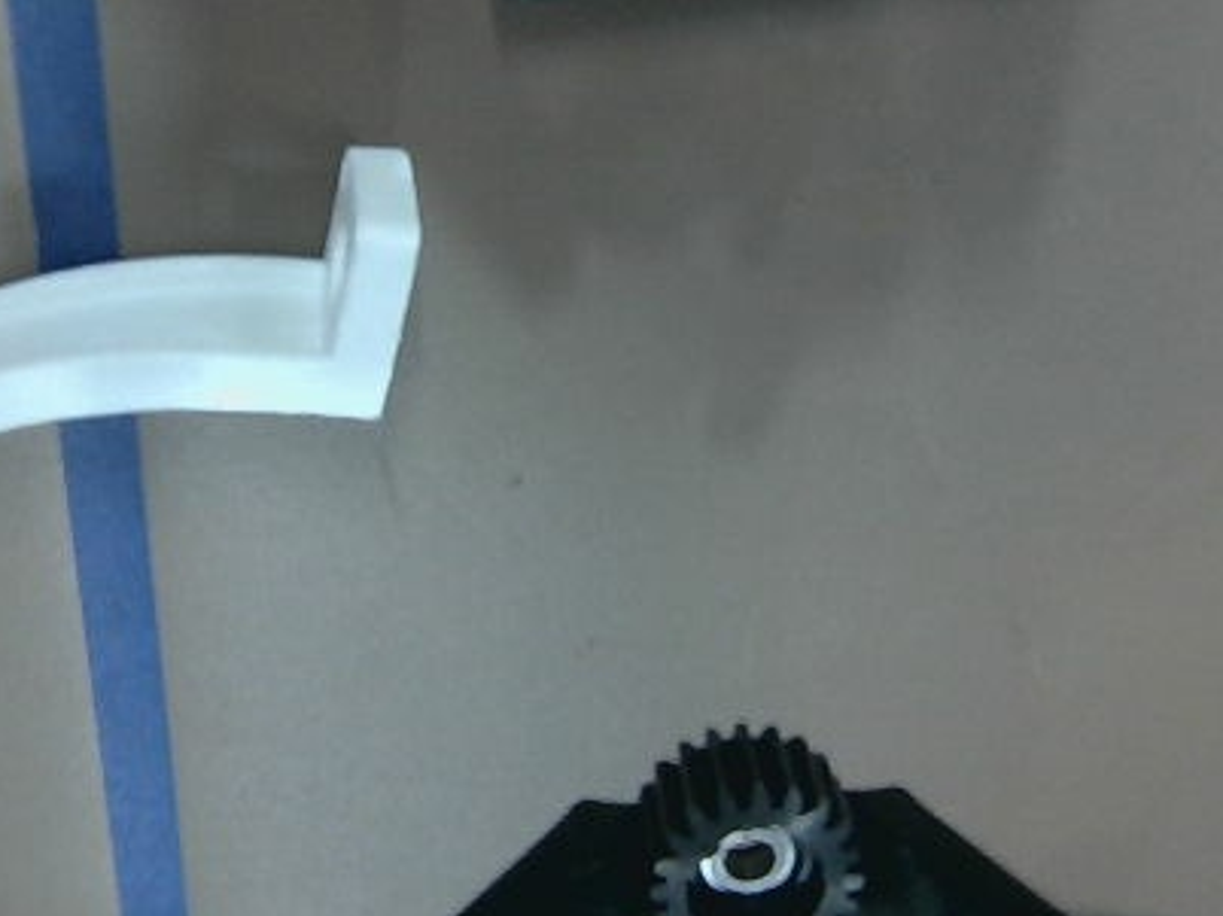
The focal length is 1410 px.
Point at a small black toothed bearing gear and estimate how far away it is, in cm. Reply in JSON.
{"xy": [756, 877], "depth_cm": 14.0}
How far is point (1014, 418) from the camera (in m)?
0.220
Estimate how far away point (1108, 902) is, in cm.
27.4
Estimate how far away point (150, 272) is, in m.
0.175
